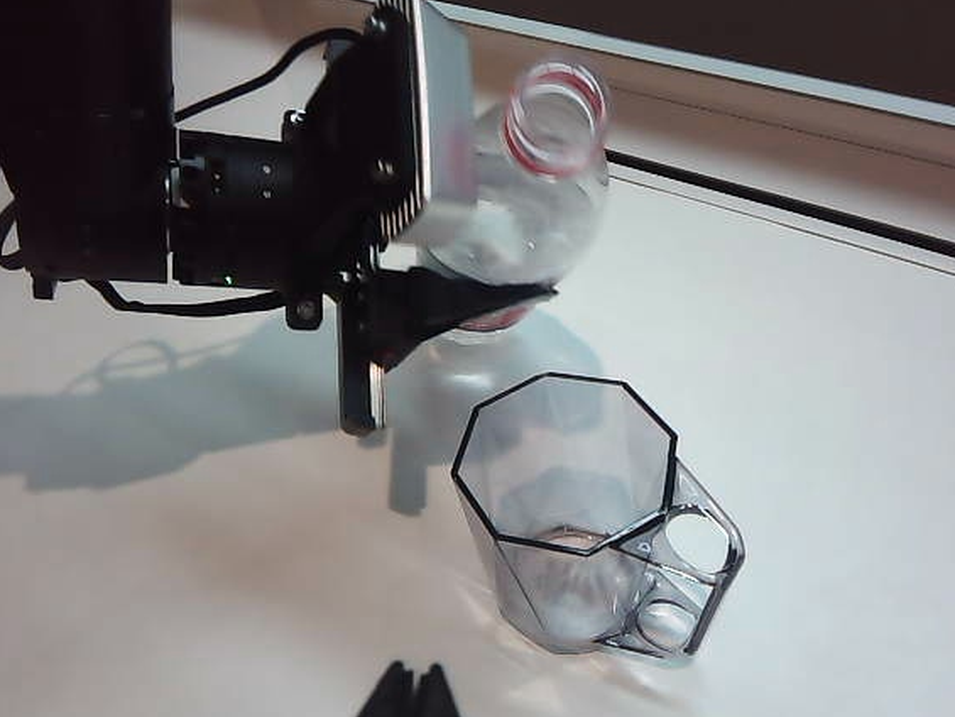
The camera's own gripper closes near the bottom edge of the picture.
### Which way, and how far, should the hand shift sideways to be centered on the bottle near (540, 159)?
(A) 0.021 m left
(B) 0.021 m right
(B) 0.021 m right

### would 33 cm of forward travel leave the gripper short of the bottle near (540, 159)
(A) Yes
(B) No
(B) No

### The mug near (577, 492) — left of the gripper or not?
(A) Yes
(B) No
(B) No

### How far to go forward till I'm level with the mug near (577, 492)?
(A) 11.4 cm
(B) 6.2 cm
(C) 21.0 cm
(C) 21.0 cm

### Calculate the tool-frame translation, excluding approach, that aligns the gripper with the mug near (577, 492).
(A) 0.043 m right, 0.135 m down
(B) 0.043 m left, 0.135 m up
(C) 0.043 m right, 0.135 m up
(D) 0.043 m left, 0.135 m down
(A) 0.043 m right, 0.135 m down

